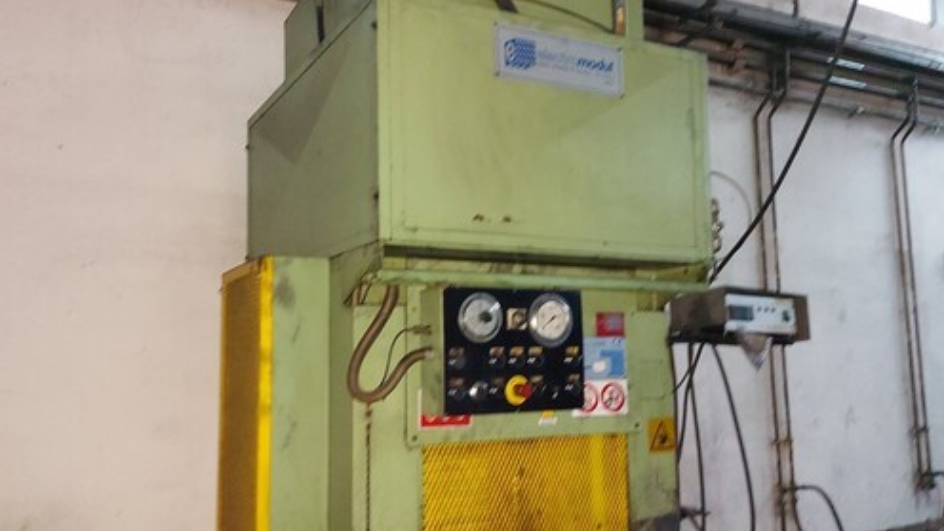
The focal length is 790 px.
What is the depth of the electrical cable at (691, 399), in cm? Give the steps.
Opposite edges: (702, 343), (700, 468)
Physical size ≈ 33.7 cm
Apparent size = √((702 - 700)² + (468 - 343)²) = 125 px
Distance = focal length · physical size / apparent size = 790 · 33.7 / 125 = 213.0 cm
